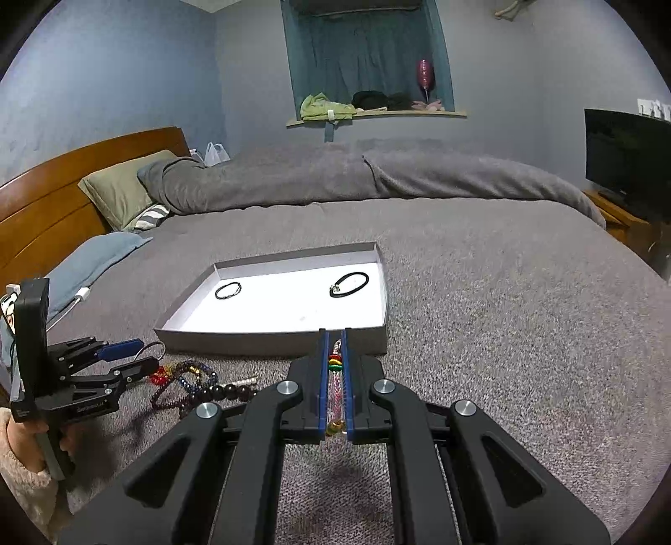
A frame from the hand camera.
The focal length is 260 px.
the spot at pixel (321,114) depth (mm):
1934
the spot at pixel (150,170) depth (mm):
974
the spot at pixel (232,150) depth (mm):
2243
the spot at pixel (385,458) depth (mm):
145
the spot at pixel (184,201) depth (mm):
968
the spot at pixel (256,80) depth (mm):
1844
